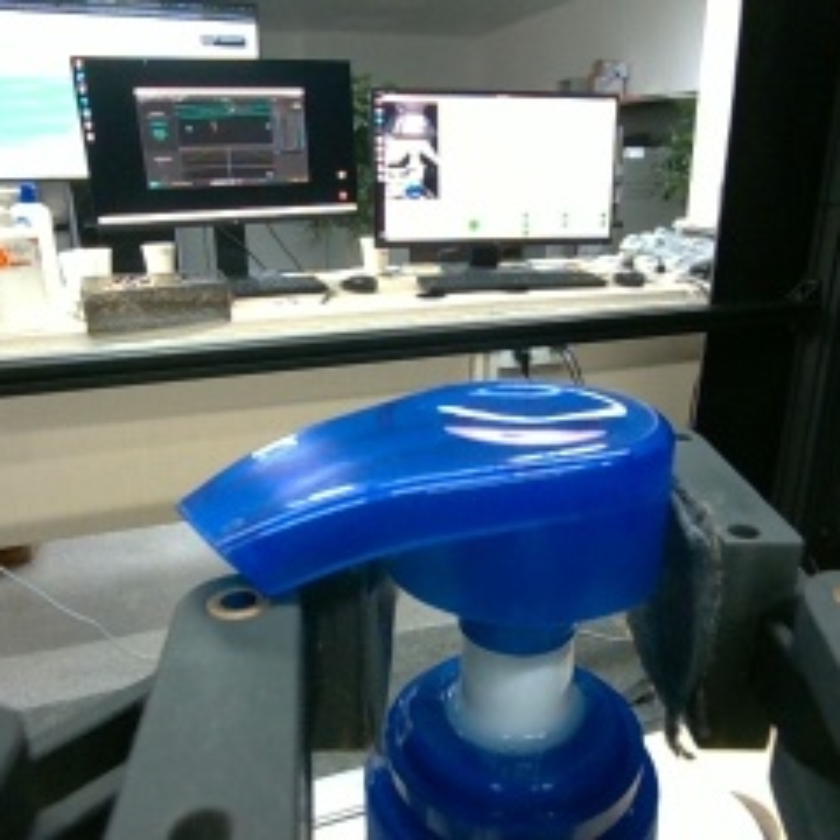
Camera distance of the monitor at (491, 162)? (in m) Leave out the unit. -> 1.82
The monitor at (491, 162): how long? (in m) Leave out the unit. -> 0.59
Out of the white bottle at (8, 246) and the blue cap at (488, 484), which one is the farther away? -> white bottle
